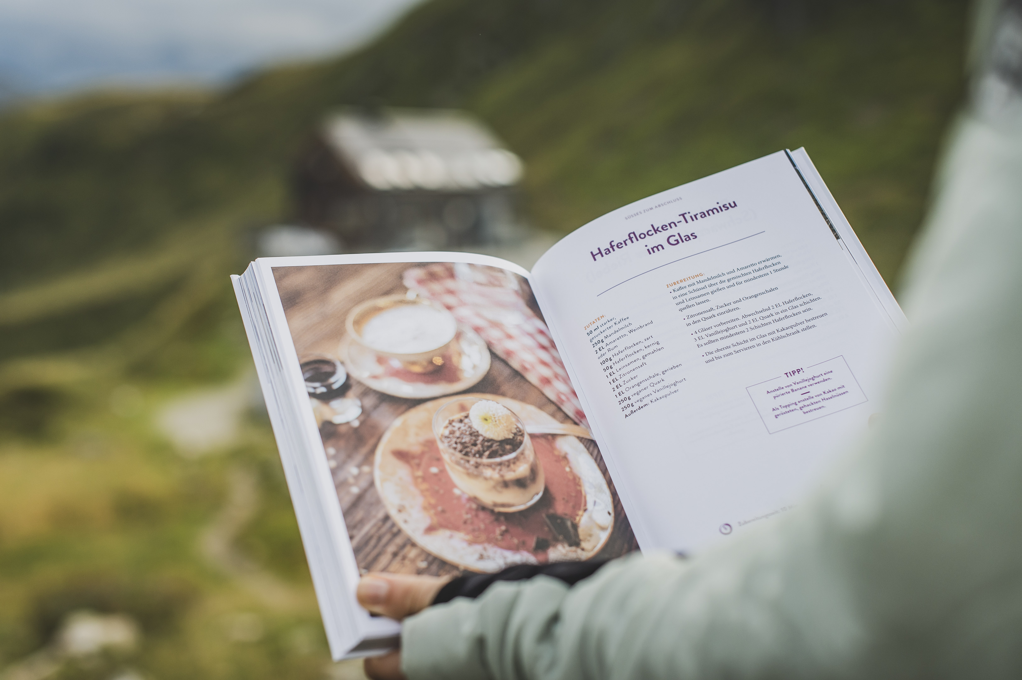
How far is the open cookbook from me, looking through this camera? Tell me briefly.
Somewhere near 18.6 inches.
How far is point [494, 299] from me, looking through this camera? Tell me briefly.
Somewhere near 19.2 inches.
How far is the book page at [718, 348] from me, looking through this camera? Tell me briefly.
Somewhere near 17.6 inches.
